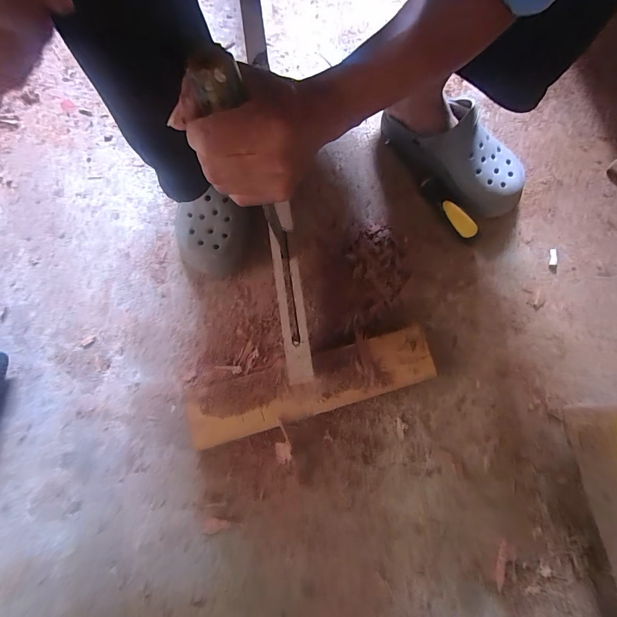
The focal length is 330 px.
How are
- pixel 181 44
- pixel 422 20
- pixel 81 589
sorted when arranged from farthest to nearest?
pixel 81 589
pixel 181 44
pixel 422 20

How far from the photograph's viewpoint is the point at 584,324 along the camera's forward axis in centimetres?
53.7

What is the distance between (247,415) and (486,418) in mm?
359

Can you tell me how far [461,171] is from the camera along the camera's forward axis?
537 mm

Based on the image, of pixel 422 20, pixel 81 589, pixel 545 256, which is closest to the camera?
pixel 422 20

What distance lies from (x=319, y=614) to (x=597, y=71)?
1.01 meters

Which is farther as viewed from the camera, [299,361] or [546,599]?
[546,599]

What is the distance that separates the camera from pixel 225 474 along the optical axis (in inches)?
19.01

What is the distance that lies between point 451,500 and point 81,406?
56.5 cm

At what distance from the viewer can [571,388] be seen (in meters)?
0.52

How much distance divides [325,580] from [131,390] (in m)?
0.39

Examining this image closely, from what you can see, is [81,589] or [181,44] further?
[81,589]

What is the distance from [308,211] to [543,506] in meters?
0.57

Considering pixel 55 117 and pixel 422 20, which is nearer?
pixel 422 20

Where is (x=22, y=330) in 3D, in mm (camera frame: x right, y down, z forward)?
(-443, 34, 519)

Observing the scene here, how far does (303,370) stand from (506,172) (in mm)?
452

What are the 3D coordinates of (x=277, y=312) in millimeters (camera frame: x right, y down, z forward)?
(-48, 6, 528)

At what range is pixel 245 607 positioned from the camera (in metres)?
0.46

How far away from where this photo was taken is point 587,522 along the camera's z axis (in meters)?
0.48

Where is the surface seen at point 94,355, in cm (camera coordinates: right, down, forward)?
(-32.8, 7.1, 51.3)

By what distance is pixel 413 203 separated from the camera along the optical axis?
57.0cm

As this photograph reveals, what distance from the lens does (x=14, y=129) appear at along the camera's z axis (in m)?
0.58

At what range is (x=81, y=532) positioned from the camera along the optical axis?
470 mm
